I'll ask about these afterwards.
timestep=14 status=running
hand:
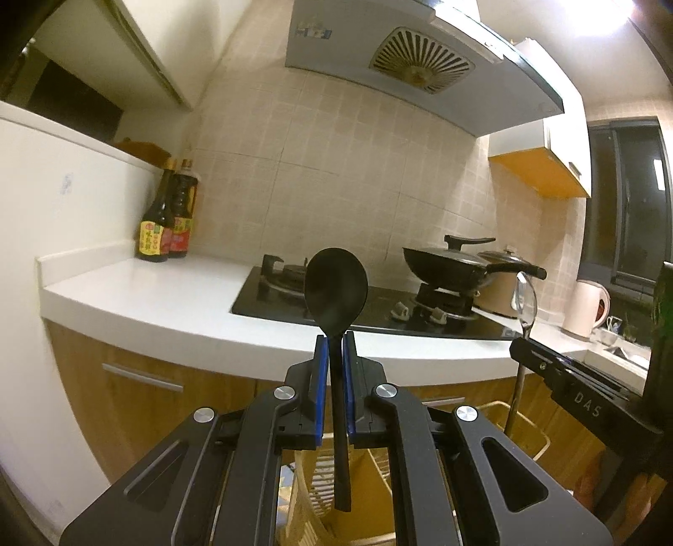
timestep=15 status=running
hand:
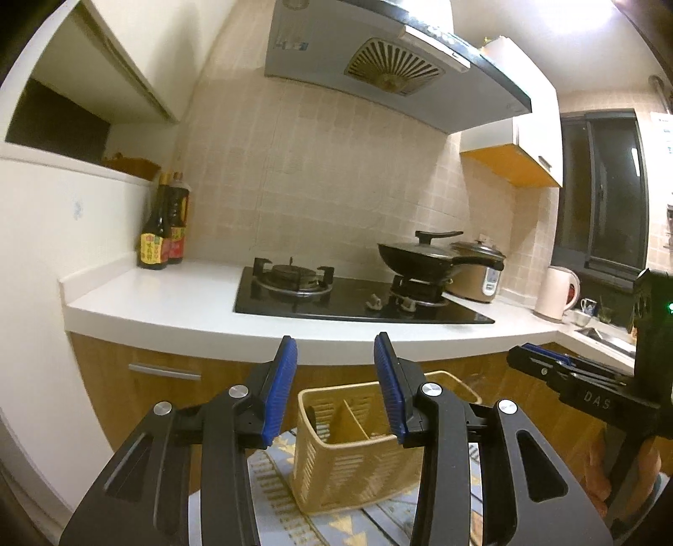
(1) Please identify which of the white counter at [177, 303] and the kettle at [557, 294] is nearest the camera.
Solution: white counter
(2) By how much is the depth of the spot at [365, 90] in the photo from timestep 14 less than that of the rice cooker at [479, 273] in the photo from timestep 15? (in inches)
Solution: 6.3
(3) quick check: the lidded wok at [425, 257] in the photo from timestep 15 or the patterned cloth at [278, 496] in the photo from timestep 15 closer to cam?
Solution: patterned cloth
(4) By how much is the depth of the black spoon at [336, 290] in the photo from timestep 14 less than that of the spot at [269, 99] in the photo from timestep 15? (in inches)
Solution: 26.1
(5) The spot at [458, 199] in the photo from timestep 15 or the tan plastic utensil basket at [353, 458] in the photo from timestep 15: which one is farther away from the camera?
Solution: spot at [458, 199] in the photo from timestep 15
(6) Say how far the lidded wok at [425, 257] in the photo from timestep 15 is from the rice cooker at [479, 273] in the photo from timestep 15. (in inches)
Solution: 16.7
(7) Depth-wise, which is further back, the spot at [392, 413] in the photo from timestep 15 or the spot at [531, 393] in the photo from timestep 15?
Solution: spot at [531, 393] in the photo from timestep 15
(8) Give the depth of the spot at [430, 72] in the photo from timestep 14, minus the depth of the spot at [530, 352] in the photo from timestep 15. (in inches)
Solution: 17.8
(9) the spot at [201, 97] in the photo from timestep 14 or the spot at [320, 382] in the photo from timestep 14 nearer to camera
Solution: spot at [320, 382] in the photo from timestep 14
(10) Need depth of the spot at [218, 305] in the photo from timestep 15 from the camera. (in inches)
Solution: 18.3
